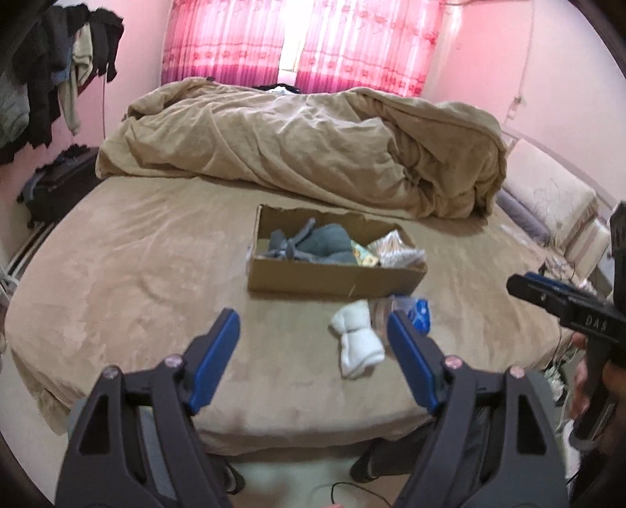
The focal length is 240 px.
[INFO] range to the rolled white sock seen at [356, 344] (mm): 265
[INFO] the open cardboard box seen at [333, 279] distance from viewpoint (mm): 316
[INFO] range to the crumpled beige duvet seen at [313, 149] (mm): 513
